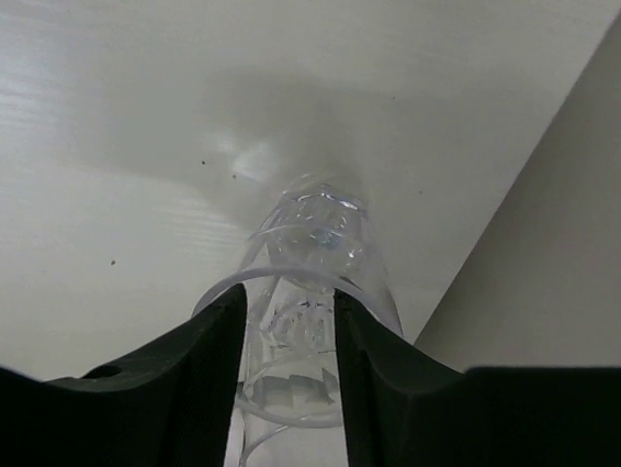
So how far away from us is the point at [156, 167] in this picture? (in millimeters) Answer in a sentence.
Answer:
From the lens, the point at [156, 167] is about 156 millimeters away.
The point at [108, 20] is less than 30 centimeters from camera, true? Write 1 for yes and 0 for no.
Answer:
1
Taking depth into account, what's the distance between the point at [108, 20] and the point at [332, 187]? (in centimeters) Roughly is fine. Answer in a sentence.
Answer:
A string stretched from the point at [108, 20] to the point at [332, 187] would measure 10 centimeters.
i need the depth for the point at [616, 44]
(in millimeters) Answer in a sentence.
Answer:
The camera sees the point at [616, 44] at a depth of 162 millimeters.
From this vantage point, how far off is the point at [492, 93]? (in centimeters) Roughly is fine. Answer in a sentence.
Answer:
The estimated depth of the point at [492, 93] from the camera is 16 centimeters.
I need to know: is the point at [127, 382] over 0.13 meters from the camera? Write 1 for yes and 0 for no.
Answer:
0
